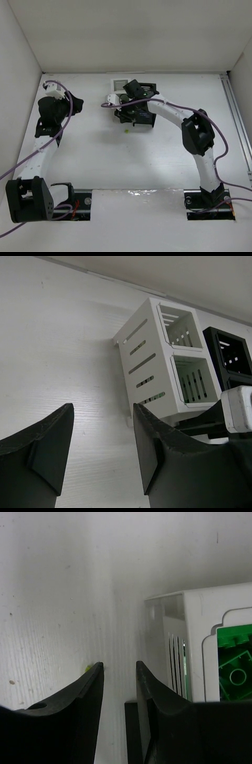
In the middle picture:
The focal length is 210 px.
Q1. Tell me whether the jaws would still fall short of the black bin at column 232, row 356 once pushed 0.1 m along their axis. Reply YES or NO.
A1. YES.

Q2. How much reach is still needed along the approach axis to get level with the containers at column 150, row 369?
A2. 14 cm.

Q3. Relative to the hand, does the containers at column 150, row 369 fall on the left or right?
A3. Right.

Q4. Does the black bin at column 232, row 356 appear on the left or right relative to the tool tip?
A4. Right.

